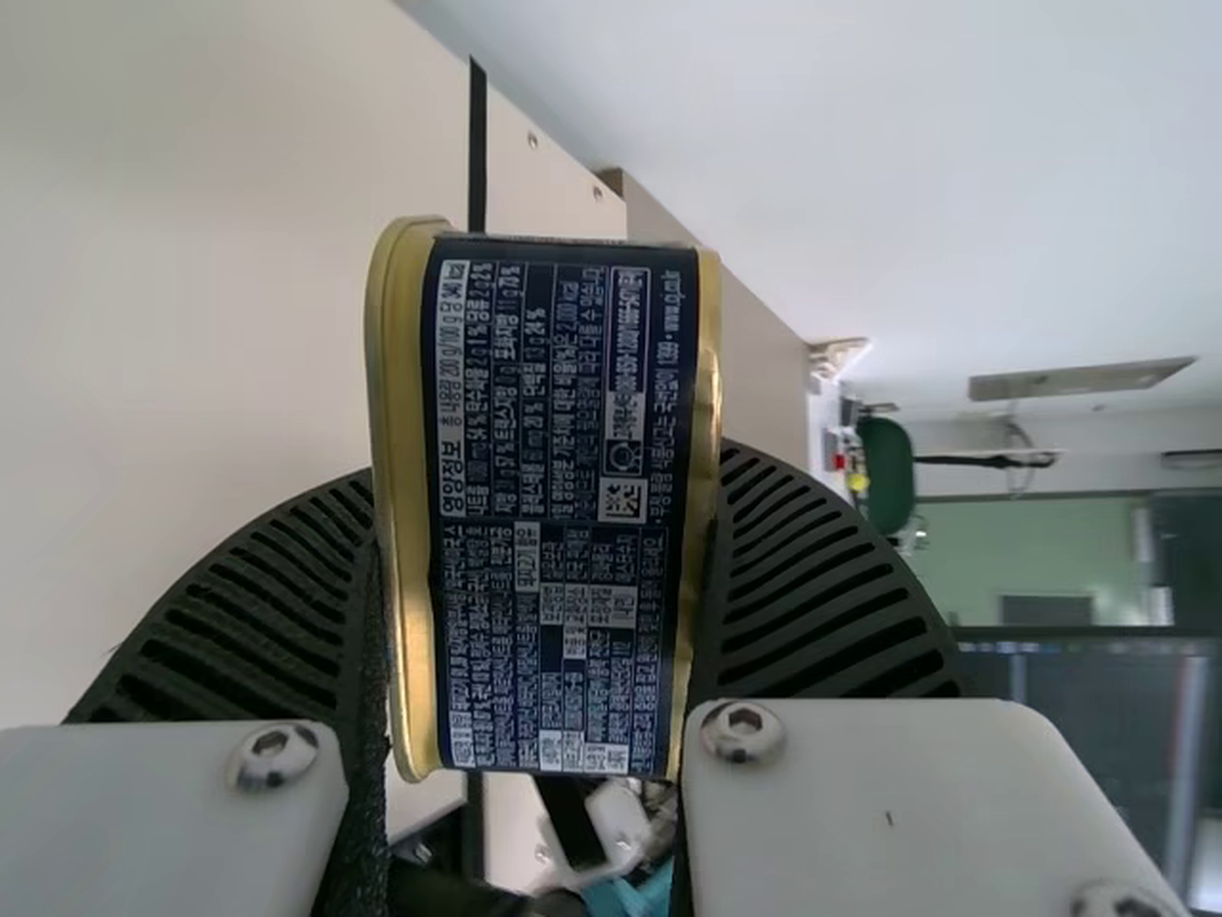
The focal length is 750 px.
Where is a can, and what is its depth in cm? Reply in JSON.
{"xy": [545, 383], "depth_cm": 10.1}
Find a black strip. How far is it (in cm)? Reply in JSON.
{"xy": [478, 134], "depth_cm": 63.9}
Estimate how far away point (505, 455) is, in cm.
10.4
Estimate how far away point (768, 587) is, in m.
0.095
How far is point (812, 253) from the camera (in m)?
1.227
